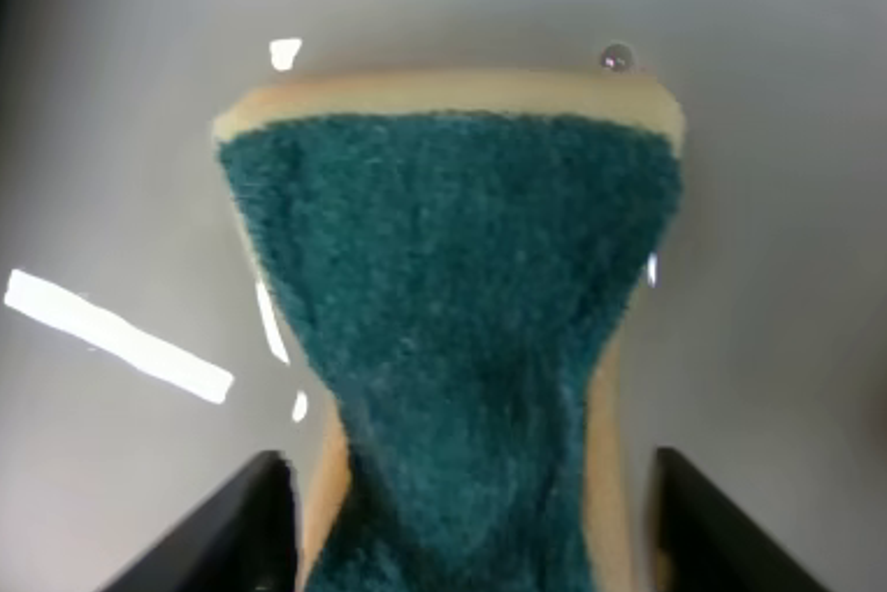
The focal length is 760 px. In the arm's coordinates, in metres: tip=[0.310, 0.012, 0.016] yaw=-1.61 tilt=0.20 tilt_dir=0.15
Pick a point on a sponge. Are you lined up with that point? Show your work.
Sponge: pixel (458, 196)
Going straight down, the gripper lands at: (465, 490)
Offset right in the image ≈ -0.002 m
Offset up in the image ≈ 0.040 m
Image right, in the arm's axes = (cos(yaw), sin(yaw)) = (cos(-1.61), sin(-1.61)) = (-0.039, -0.999)
Image up, in the arm's axes = (-sin(yaw), cos(yaw)) = (0.999, -0.039)
Move = offset right * image right + offset up * image up = -0.002 * (-0.039, -0.999) + 0.040 * (0.999, -0.039) = (0.040, 0.000) m
New position = tip + move = (0.310, 0.012) + (0.040, 0.000) = (0.350, 0.012) m
Distance to move = sqrt(0.040^2 + 0.000^2) = 0.040 m
Lined up (within 0.02 m)? 0.040 >= 0.02, so no
